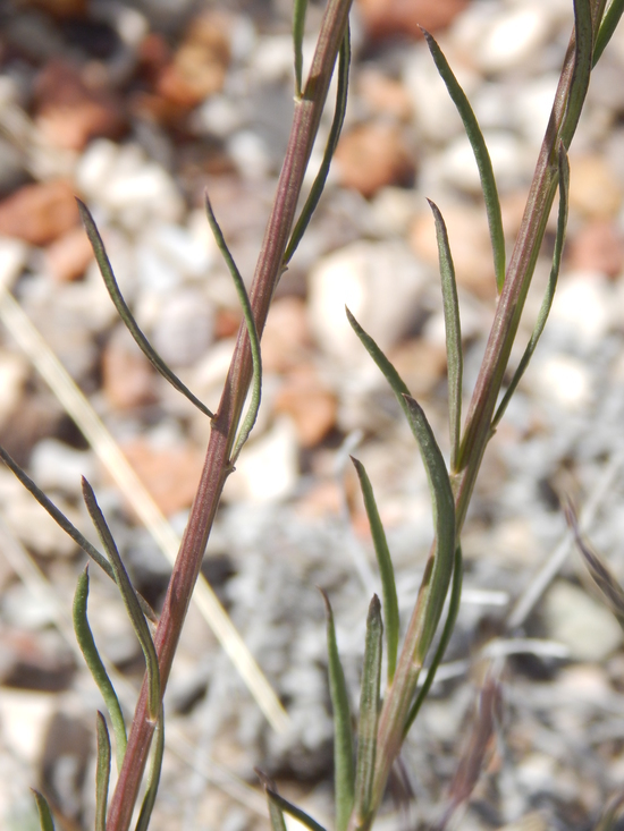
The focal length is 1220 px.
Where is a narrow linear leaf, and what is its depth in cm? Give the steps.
Pixel: (550, 285)
Endpoints: (494, 430), (562, 142)
Apparent size = √((562 - 494)² + (430 - 142)²) = 296 px
Physical size ≈ 2.1 cm
Depth = focal length × physical size / apparent size = 1220 × 2.1 / 296 = 8.7 cm
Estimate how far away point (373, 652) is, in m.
0.09
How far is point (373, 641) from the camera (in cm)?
9.1
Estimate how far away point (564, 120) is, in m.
0.08
